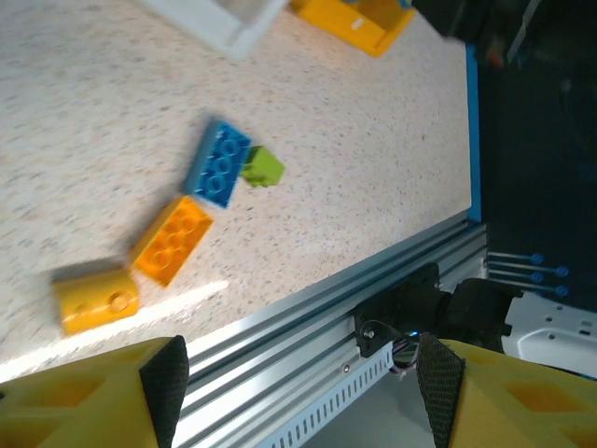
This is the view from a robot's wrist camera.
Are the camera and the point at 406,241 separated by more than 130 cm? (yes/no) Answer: No.
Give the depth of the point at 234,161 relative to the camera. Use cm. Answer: 29.9 cm.
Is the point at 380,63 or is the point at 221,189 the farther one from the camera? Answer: The point at 380,63.
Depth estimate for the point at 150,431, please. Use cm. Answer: 7.6 cm.
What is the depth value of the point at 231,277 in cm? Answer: 32.6 cm.
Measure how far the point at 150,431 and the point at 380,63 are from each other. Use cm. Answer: 46.6 cm.
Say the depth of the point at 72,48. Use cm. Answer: 23.2 cm.
